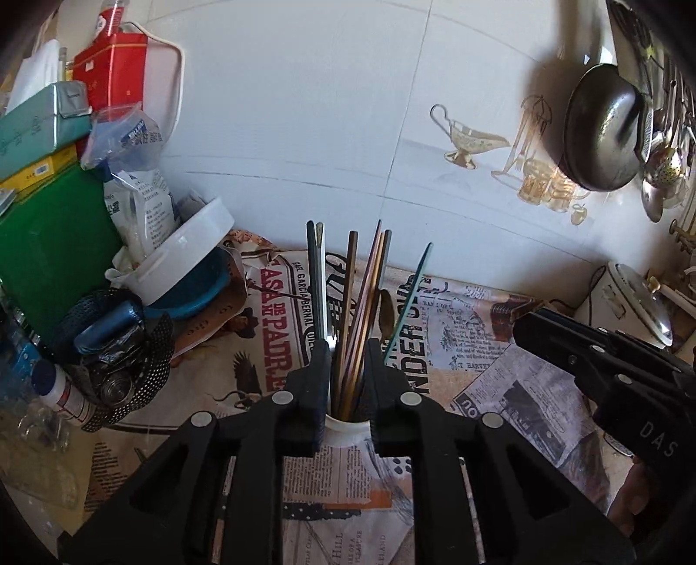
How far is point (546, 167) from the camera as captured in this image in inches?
12.43

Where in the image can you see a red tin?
[109, 74]

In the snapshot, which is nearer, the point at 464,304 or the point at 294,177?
the point at 294,177

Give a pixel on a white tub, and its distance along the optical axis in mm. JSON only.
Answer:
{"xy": [183, 252], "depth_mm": 258}

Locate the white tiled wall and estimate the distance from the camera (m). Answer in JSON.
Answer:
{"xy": [305, 109], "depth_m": 0.302}

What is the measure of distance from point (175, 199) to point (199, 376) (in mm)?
308

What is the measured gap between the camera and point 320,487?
0.777 ft

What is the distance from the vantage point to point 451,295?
48.6cm

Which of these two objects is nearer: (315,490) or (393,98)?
(315,490)

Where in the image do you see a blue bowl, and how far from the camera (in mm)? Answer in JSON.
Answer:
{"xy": [192, 296], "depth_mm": 338}

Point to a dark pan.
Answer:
(605, 126)

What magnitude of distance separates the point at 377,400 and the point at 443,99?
1.182 ft

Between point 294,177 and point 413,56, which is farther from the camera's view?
point 294,177

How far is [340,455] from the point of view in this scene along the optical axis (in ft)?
0.89

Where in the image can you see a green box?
(48, 244)

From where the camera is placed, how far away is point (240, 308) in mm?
366

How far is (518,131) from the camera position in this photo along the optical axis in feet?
0.95

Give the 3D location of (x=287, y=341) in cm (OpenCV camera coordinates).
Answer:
(-8.9, 9.0, 37.6)

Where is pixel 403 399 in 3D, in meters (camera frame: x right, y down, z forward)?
(0.017, 0.037, 0.077)

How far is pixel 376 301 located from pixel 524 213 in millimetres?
326

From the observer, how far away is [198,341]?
12.46 inches

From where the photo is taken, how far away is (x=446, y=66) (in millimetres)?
245

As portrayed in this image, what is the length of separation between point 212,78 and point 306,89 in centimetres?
14.3
